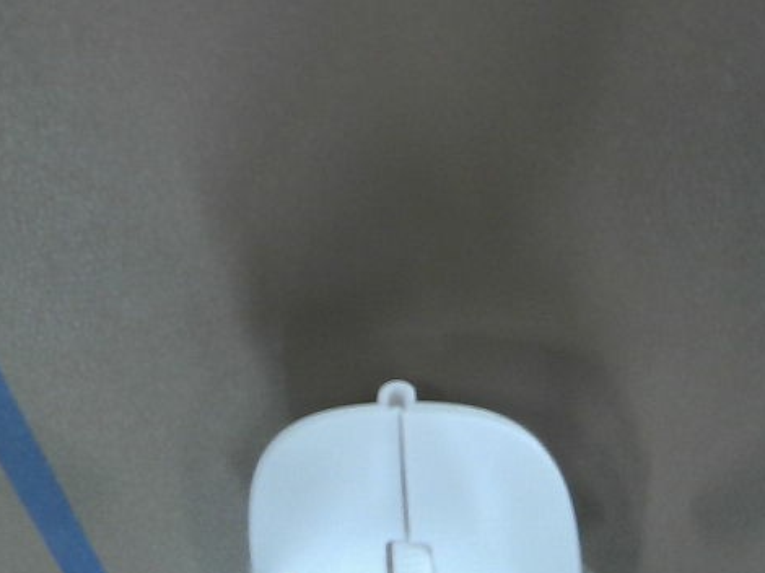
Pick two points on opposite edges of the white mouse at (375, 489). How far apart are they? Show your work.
Actual size ~ 5.5 cm
Edge pixels: (251, 489), (567, 489)
Size in pixels = 567 - 251 = 316 px
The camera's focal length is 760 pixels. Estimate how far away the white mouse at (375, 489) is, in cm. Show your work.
Distance from the camera = focal length * actual size / size in pixels = 760 * 5.5 / 316 = 13.2 cm
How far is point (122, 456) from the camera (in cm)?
15.4
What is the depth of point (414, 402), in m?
0.130
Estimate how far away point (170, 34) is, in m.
0.108
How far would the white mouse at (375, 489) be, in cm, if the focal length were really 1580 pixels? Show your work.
Distance from the camera = focal length * actual size / size in pixels = 1580 * 5.5 / 316 = 27.5 cm
